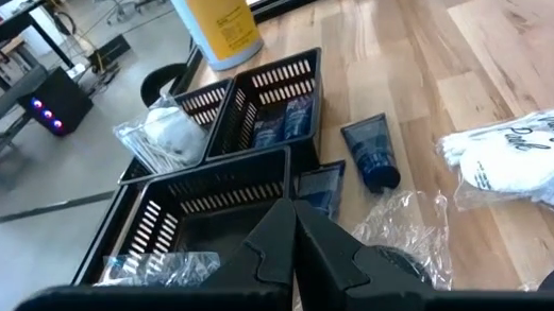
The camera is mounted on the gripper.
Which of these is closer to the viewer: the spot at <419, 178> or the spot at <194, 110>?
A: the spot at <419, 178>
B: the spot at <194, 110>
A
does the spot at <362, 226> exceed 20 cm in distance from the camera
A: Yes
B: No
A
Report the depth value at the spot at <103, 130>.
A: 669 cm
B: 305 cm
B
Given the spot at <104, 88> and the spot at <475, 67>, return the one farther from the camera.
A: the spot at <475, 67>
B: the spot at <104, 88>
B
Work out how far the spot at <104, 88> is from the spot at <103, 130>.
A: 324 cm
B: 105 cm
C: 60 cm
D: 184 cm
B
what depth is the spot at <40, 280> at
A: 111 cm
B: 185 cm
B
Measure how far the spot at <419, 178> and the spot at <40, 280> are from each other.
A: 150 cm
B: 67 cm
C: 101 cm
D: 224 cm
D
